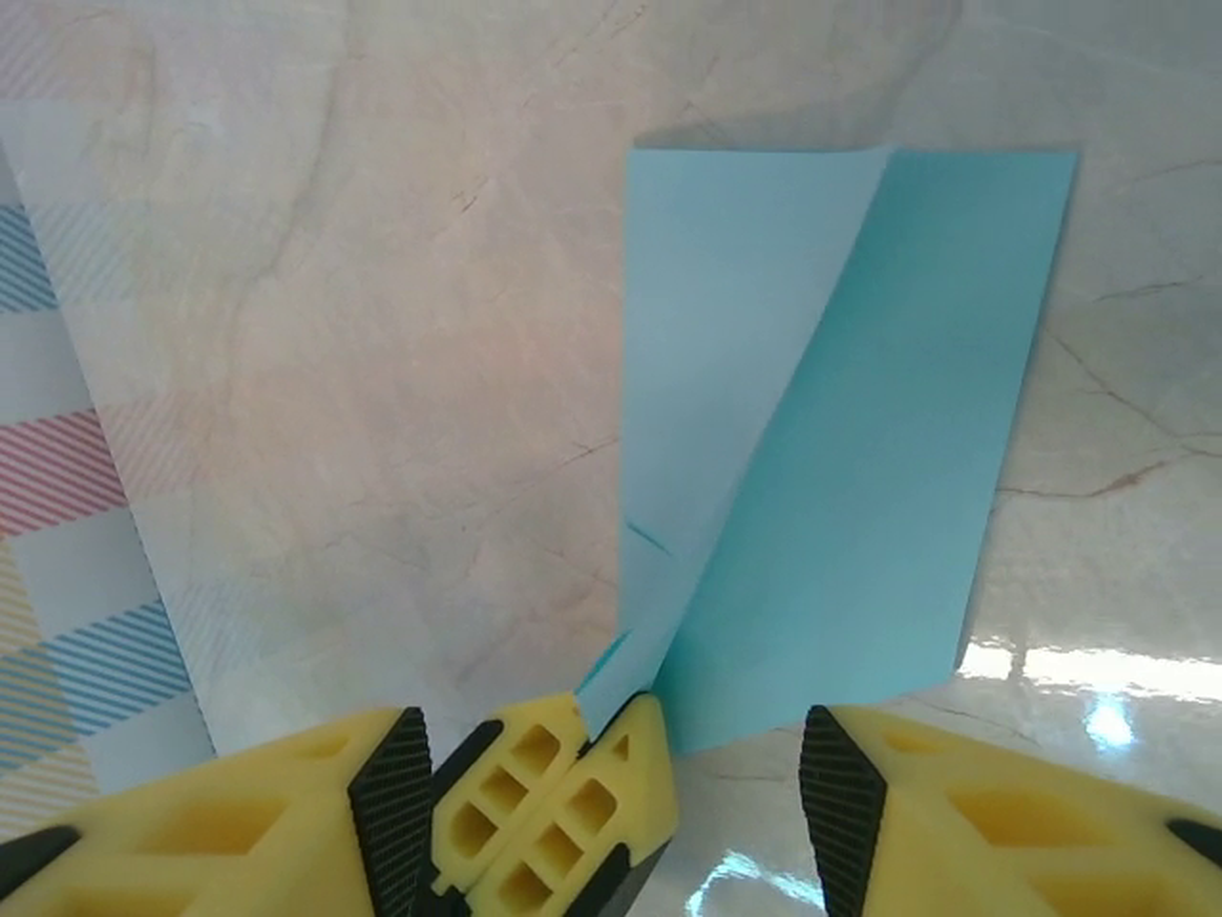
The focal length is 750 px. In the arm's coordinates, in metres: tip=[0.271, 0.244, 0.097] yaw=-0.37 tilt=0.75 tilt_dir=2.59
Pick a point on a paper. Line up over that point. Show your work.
Paper: at (812, 463)
Spot straight below the gripper: (903, 523)
Error right in the picture ≈ -0.021 m
Error up in the picture ≈ 0.009 m
Picture right, in the arm's axes = (cos(yaw), sin(yaw)) = (cos(-0.37), sin(-0.37)) = (0.932, -0.362)
Picture up, in the arm's axes = (-sin(yaw), cos(yaw)) = (0.362, 0.932)
Move = error right × picture right + error up × picture up = -0.021 × (0.932, -0.362) + 0.009 × (0.362, 0.932) = (-0.016, 0.016) m
Goal = tip + move = (0.271, 0.244) + (-0.016, 0.016) = (0.255, 0.260) m
Length of the move = √((-0.016)² + 0.016²) = 0.023 m
Lined up before moving (within 0.02 m)? 0.023 ≥ 0.02, so no
